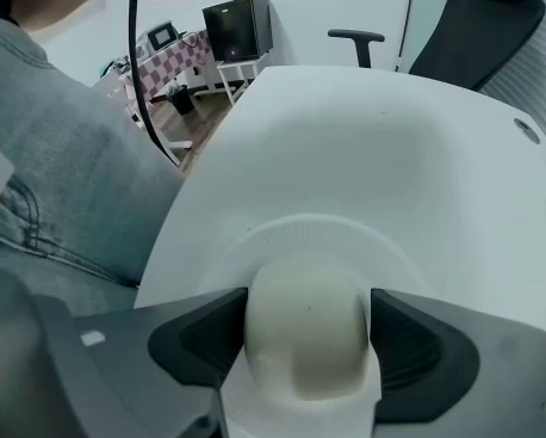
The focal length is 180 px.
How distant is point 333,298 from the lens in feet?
0.245

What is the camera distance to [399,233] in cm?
11.0

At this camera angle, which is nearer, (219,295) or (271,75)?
(219,295)

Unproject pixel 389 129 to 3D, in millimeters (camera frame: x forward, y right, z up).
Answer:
(154, 124, 98)

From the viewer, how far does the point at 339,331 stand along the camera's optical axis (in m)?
0.068

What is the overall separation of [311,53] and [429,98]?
1.733 meters

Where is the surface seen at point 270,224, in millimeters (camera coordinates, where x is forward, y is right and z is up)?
(130, -2, -4)

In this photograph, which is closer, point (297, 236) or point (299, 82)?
point (297, 236)

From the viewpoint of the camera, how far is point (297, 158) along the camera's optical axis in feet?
0.530

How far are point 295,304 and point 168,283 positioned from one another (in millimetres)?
112

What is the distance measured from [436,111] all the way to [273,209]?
0.255 m

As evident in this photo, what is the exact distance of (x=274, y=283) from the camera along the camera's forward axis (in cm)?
8.4

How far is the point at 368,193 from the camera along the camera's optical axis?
13.0 cm

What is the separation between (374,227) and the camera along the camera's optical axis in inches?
4.63

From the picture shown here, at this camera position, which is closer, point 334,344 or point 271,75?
point 334,344

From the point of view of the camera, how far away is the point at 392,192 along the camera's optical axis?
0.409 ft

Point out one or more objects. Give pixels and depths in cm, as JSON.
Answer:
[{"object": "bun", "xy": [310, 355], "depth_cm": 6.6}, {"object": "white plate", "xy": [326, 230], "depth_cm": 11.9}]

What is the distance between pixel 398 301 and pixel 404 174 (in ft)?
0.396
